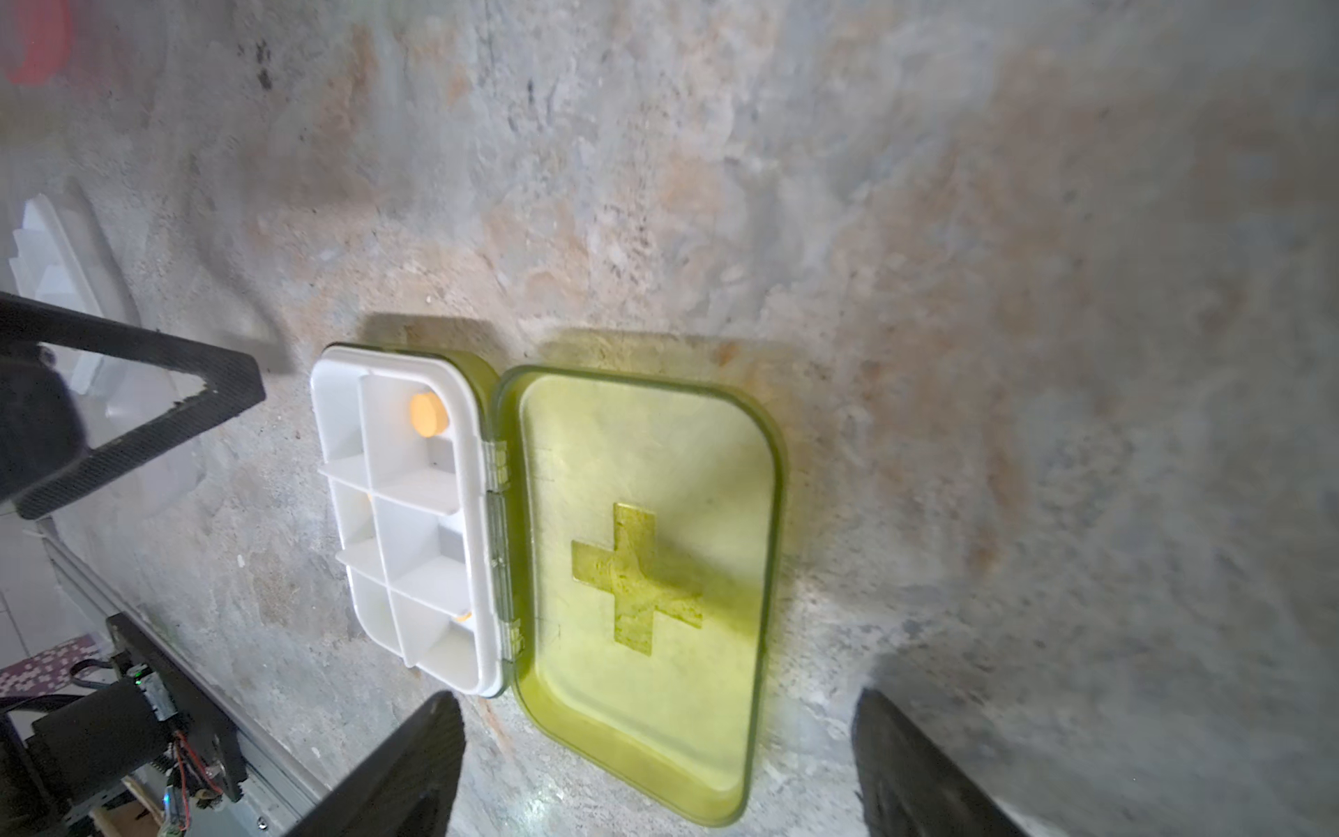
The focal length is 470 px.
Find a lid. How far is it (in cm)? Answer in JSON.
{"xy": [639, 492], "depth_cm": 11.2}
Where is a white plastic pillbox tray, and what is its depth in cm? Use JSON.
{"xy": [406, 483], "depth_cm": 13.9}
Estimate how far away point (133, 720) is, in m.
0.351
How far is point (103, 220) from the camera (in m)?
0.222
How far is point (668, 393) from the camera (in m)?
0.102
